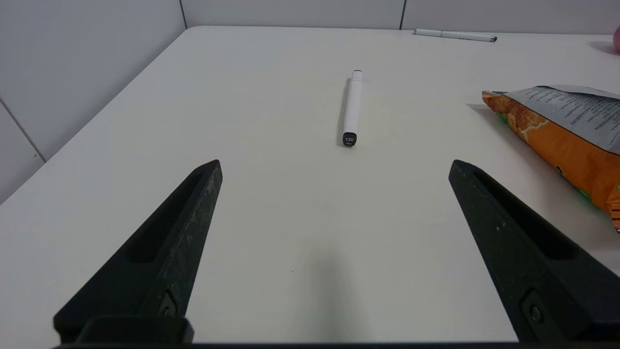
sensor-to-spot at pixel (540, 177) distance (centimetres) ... 27
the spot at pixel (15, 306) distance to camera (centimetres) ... 19
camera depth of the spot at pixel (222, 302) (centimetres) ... 19
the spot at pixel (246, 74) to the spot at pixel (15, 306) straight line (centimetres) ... 34
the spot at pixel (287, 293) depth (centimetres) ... 19
